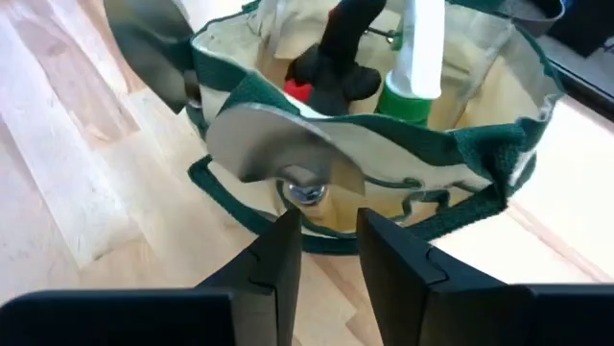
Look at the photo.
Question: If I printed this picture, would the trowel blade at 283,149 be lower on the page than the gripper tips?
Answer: No.

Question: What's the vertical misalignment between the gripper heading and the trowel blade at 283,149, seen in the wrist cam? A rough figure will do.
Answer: Up by 2 centimetres.

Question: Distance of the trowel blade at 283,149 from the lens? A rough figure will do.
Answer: 12 centimetres.

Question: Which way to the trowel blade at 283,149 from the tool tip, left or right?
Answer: Left.

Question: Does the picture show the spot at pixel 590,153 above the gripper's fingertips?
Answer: Yes.

